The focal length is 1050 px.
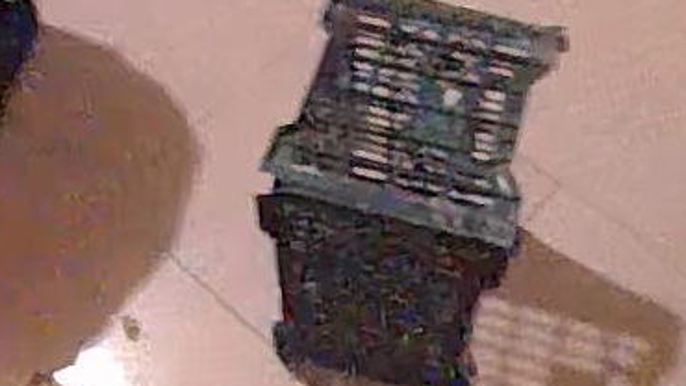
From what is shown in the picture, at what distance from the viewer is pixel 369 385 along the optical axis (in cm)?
134.5

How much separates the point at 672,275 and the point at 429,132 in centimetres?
48.3

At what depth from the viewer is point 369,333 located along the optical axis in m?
1.327

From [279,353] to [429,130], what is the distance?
0.424 m

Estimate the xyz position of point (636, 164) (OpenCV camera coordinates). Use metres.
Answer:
(0.384, -0.038, 1.374)

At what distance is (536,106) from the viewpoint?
4.551 feet

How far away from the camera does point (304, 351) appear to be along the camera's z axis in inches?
53.15

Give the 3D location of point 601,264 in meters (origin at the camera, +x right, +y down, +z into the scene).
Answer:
(0.348, 0.096, 1.413)

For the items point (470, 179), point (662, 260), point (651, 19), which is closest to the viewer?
point (470, 179)

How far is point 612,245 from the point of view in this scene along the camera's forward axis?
55.27 inches

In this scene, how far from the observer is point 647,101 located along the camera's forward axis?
1.331 meters

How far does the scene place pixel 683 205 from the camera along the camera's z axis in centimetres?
135.6

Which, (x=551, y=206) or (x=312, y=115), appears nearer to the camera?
(x=312, y=115)

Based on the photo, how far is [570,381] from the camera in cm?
135.8

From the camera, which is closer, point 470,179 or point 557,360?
point 470,179

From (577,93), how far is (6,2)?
0.732m

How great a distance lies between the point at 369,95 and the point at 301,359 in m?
0.424

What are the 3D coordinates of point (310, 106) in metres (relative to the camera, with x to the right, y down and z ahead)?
(-0.034, -0.089, 1.087)

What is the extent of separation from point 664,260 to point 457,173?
0.412m

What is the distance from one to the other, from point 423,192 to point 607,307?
411 millimetres

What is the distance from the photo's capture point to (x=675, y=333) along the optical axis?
136.5 centimetres

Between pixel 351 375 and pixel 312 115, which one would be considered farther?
pixel 351 375

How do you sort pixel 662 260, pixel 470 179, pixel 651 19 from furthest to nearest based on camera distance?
1. pixel 662 260
2. pixel 651 19
3. pixel 470 179
